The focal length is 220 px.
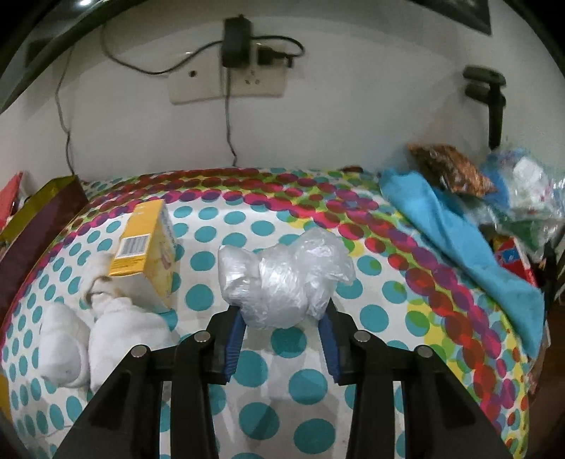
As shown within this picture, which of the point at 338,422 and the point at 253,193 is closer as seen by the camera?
the point at 338,422

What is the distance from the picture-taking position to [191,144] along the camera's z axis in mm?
305

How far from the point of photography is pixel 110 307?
3.89 inches

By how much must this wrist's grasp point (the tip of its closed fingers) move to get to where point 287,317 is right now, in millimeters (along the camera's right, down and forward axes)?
(2, 0, -33)

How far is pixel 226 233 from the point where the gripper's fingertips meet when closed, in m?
0.111

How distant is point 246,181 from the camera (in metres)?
0.296

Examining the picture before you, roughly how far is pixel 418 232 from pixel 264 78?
0.283 m

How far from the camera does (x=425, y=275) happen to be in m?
0.178

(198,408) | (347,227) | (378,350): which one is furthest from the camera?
(347,227)

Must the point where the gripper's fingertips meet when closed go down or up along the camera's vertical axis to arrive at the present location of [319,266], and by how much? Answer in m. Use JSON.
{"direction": "up", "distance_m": 0.024}

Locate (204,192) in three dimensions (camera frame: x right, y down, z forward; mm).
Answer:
(-103, -63, 273)

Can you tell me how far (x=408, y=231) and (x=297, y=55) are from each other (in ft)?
0.860

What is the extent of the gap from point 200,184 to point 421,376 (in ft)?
1.028

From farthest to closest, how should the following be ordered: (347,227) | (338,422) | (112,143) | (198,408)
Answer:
(112,143) > (347,227) > (338,422) > (198,408)

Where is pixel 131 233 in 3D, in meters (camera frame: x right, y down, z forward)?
(-0.114, -0.005, 0.137)

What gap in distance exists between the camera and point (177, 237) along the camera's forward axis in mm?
208

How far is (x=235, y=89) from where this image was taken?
0.807 feet

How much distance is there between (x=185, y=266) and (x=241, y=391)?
0.118 m

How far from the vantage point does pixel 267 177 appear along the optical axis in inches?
12.01

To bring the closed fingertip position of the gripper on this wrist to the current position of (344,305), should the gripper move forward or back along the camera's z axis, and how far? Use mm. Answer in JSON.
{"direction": "forward", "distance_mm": 28}

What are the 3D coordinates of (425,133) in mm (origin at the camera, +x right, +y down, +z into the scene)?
(246, -182, 281)

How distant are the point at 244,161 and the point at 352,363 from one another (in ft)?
1.069

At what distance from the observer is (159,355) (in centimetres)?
6.8

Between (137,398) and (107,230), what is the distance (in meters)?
0.257

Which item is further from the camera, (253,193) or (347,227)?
(253,193)

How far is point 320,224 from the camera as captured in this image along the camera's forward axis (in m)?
0.229

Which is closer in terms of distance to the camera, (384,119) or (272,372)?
(272,372)
